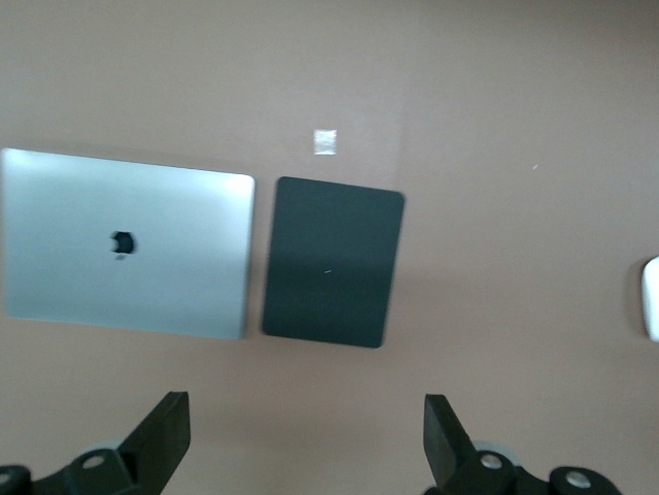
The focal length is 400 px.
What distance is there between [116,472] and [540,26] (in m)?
0.581

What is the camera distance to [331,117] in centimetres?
48.6

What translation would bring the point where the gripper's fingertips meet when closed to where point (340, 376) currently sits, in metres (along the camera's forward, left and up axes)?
(0.372, -0.021, -0.106)

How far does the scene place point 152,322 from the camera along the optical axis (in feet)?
1.673

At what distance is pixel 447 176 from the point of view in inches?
19.65

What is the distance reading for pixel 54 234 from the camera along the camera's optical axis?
49.1cm

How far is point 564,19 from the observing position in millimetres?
473

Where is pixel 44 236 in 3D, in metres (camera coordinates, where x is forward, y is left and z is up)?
(0.491, 0.358, 0.019)

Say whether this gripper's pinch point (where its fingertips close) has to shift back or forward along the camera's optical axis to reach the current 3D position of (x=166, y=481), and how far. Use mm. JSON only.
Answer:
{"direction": "back", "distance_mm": 32}

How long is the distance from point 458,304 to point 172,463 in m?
0.447

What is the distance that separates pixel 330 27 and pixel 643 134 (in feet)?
1.345

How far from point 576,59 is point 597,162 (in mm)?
128

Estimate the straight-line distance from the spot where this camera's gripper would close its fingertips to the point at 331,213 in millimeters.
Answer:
355

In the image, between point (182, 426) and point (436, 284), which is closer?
point (182, 426)

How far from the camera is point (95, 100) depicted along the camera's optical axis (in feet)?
1.568

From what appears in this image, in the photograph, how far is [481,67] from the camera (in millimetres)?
480

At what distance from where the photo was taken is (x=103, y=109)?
480mm

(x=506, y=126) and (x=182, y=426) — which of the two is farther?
(x=506, y=126)

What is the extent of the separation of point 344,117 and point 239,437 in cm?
44.8

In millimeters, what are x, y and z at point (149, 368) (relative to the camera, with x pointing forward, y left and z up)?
(530, 244, -156)

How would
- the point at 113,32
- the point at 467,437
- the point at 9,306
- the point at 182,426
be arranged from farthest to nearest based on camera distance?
the point at 9,306 > the point at 113,32 > the point at 182,426 > the point at 467,437

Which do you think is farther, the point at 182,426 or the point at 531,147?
the point at 531,147

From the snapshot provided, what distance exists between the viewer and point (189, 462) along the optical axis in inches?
21.74

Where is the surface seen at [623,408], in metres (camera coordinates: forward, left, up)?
(0.551, -0.405, -0.218)

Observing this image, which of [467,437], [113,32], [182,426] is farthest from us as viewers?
[113,32]

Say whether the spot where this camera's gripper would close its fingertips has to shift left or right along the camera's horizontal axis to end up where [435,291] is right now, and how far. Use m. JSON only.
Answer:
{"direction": "right", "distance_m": 0.144}

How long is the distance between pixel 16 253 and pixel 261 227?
30.7 cm
